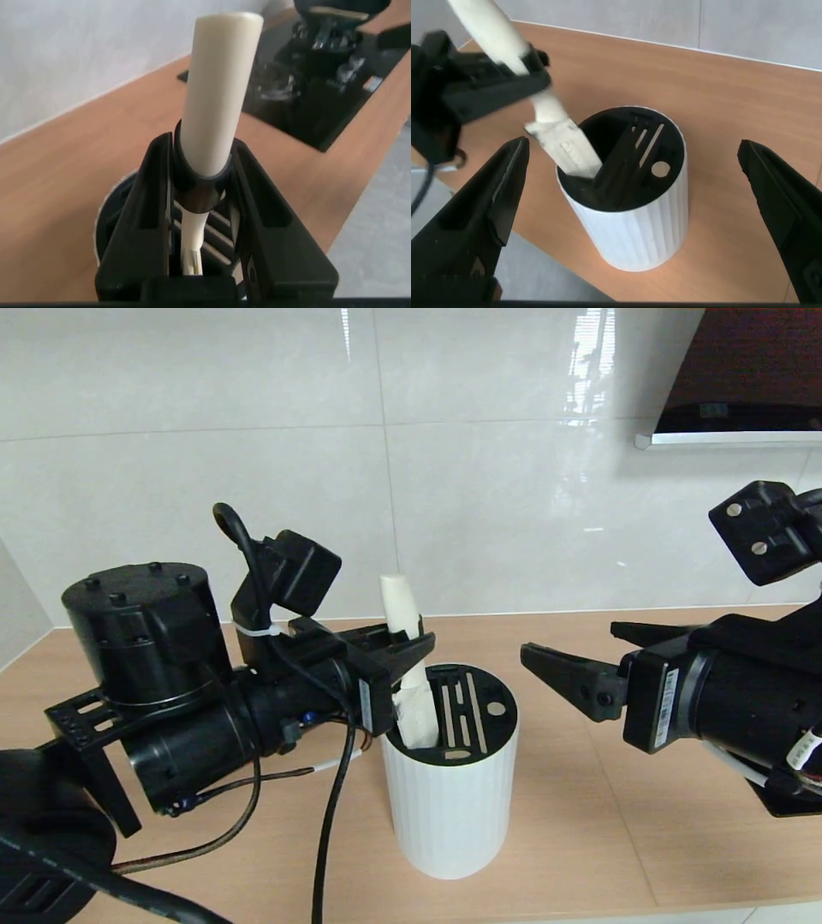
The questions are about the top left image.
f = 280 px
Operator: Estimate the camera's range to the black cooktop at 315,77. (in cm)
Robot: 86.6 cm
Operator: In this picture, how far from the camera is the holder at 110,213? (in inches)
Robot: 8.7 in
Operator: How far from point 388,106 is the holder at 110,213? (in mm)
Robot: 855 mm
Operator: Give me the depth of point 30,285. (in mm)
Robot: 348 mm
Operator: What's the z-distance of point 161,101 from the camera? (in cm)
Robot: 69.4 cm
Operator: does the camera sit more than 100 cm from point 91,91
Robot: no
